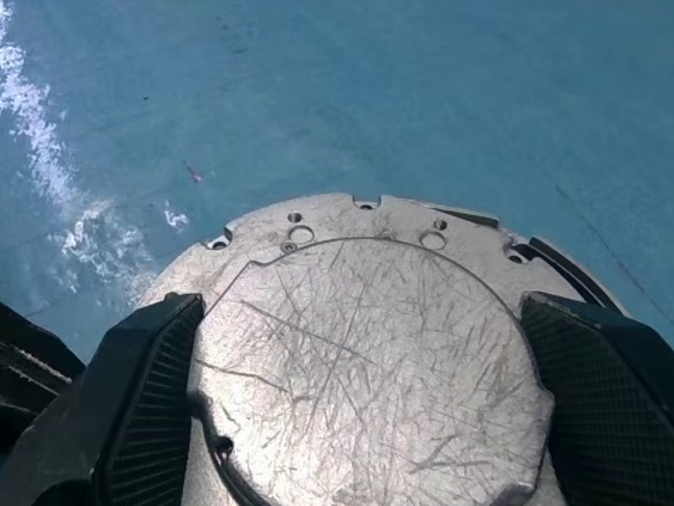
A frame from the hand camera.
> Estimate how far the scratched lid near (370, 383) lies from pixel (10, 121) in the physical scene.
16.8 cm
> Estimate how far pixel (322, 9) lies from pixel (280, 370) in the physical scene.
19.0 cm
> Estimate how far pixel (445, 183) lies from pixel (256, 0) in the physical scene.
12.7 cm
> Estimate how far pixel (569, 194) lies from pixel (439, 375) in the physical scene.
11.1 cm
> Compared with the scratched lid near (370, 383), is pixel (256, 0) farther from the camera?
yep
> From where this photo was taken, how far away is pixel (10, 121)?
18.6 cm
